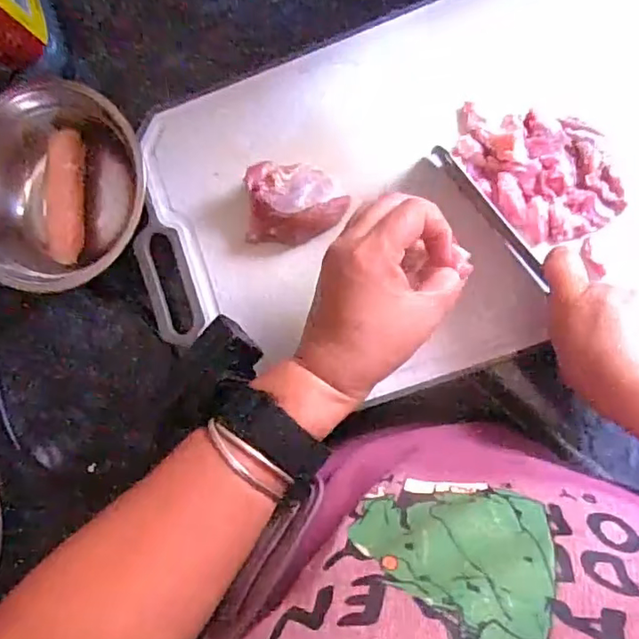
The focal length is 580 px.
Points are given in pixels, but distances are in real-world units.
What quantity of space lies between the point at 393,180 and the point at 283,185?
0.253 ft

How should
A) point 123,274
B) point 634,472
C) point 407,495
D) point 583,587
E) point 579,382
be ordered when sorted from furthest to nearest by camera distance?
point 123,274 > point 634,472 > point 579,382 > point 407,495 > point 583,587

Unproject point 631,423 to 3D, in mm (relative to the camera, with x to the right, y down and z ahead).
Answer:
(164, 54, 303)

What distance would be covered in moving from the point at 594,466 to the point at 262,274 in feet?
0.872

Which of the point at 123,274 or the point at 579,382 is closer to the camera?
the point at 579,382

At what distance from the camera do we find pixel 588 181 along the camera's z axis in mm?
376

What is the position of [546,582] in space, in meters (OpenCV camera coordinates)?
(0.079, 0.091, 0.200)

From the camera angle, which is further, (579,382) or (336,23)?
(336,23)

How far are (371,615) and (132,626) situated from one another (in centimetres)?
13.6

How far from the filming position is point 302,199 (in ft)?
1.288

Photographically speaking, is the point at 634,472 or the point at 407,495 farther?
the point at 634,472

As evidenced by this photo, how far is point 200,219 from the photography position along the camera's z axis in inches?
16.70

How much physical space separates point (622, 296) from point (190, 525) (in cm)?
26.2

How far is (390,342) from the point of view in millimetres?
305

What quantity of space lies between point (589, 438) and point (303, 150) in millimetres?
283

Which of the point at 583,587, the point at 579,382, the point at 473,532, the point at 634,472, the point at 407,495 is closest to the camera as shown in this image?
the point at 583,587

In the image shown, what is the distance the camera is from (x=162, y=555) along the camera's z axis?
0.893 feet

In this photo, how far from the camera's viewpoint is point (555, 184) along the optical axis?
0.376m

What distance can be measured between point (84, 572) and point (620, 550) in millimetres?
233

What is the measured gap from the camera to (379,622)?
170mm

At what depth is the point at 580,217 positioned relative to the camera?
37.8 centimetres

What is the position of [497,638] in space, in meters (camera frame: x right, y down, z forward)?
(0.052, 0.092, 0.167)

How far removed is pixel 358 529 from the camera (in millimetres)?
240
